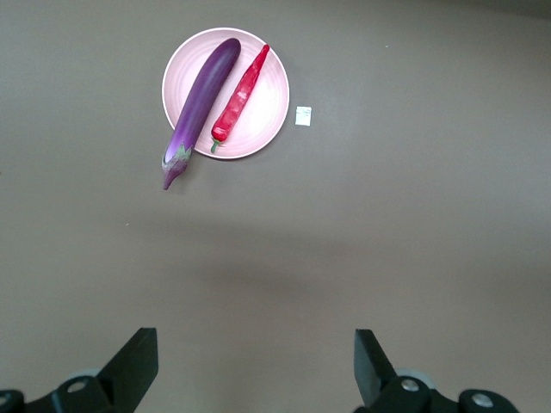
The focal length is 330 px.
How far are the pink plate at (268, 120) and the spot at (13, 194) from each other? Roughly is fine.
distance from the pink plate at (268, 120) to the spot at (13, 194) is roughly 0.45 meters
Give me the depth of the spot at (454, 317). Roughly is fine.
The spot at (454, 317) is at a depth of 0.60 meters.
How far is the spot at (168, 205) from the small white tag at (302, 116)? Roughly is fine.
The spot at (168, 205) and the small white tag at (302, 116) are 0.27 meters apart.
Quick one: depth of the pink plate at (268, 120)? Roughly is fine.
By my estimate, the pink plate at (268, 120) is 0.54 meters from the camera.
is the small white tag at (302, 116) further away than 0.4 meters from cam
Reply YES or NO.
YES
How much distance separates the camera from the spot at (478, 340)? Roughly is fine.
The image puts the spot at (478, 340) at a depth of 0.61 meters.
